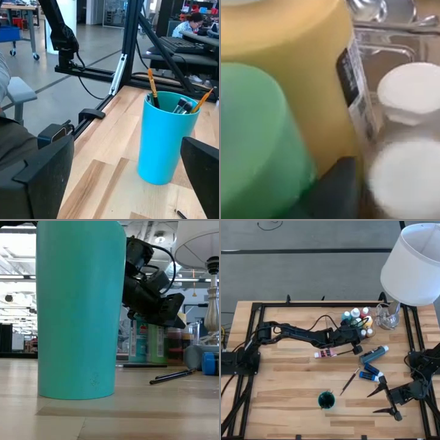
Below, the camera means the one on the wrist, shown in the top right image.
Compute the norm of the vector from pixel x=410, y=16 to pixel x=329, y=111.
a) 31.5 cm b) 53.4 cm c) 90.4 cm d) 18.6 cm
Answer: d) 18.6 cm
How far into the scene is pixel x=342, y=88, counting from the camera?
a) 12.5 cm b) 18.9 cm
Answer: a) 12.5 cm
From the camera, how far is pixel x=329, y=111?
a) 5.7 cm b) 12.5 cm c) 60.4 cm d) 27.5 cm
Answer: b) 12.5 cm
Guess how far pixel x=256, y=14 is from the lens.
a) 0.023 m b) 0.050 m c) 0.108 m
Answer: c) 0.108 m
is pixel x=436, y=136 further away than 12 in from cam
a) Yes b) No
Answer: b) No
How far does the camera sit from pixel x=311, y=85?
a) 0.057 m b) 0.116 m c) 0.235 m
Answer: b) 0.116 m
